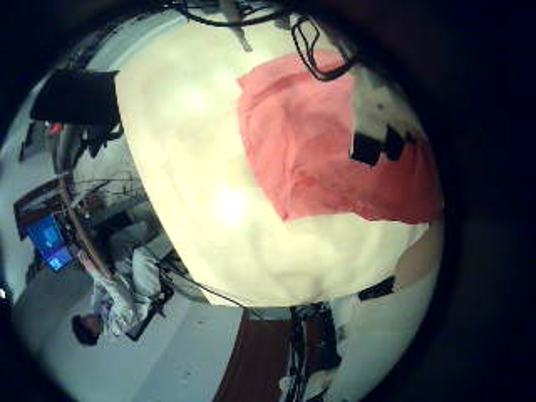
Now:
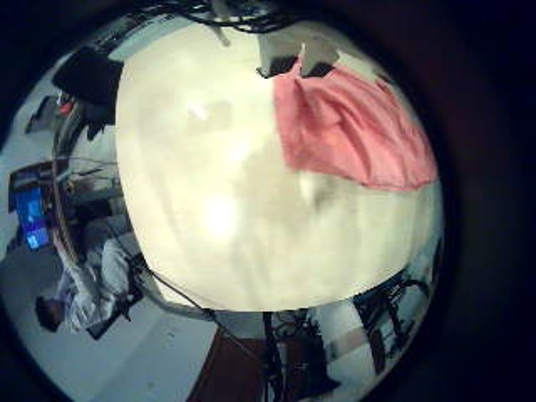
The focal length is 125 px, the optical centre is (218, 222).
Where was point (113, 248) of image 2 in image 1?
[142, 256]
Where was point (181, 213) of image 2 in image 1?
[228, 247]
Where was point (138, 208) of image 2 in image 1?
[184, 242]
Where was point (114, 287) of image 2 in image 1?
[148, 290]
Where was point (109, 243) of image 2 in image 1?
[138, 252]
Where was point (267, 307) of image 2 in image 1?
[294, 302]
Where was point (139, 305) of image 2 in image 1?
[171, 301]
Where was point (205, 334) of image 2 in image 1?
[233, 318]
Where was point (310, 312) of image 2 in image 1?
[326, 300]
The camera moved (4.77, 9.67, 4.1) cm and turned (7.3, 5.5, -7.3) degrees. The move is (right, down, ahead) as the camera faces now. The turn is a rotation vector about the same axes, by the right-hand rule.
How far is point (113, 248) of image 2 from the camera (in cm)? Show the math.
Same point in image 1: (142, 256)
Lens distortion: too large to triangulate
Estimated depth ≈ 66.1 cm
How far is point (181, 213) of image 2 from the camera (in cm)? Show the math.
Same point in image 1: (228, 247)
Lens distortion: small
With the camera's turn undone = (228, 247) rotated by (-7.3, -5.5, 7.3) degrees = (212, 264)
Disparity in y = 264 - 213 = 51 px
Pixels from centre = 264 - 222 = 42 px
Depth = (focal length × move down - pixels from centre × move ahead) / disparity = (125 × 9.67 - 42 × 4.1) / 51 = (1208.75 - 172.2) / 51 = 1036.55 / 51 = 20.3 cm
